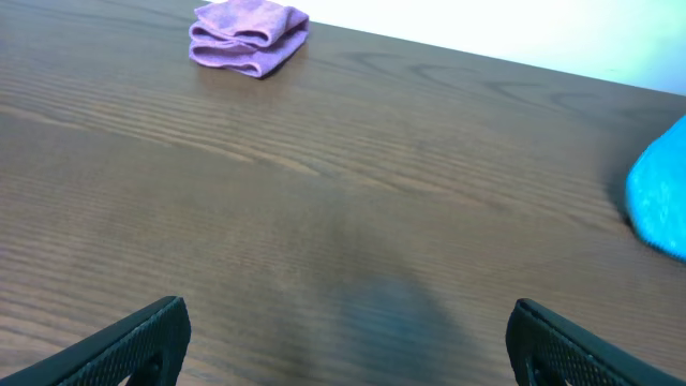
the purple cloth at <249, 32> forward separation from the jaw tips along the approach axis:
37.4 cm
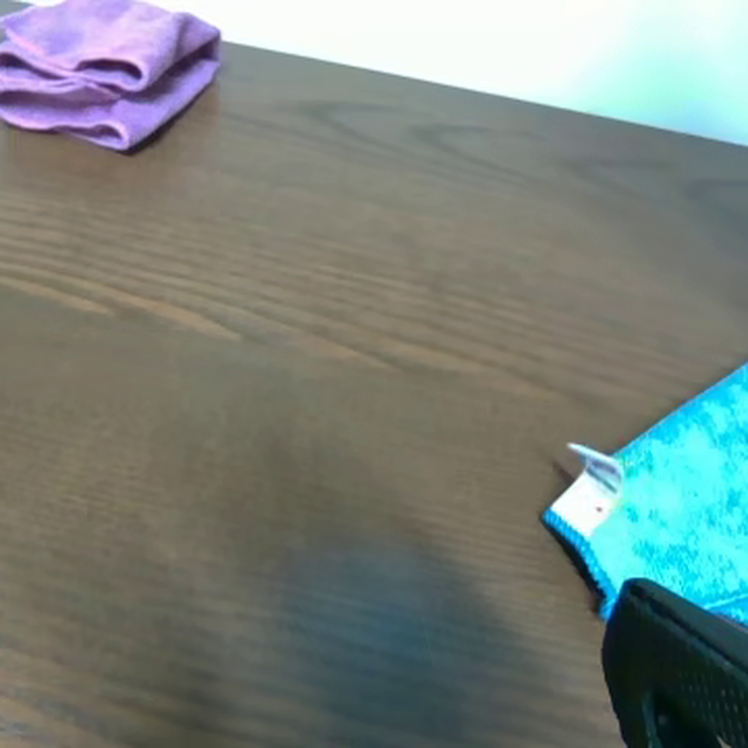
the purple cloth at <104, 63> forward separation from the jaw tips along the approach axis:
37.3 cm
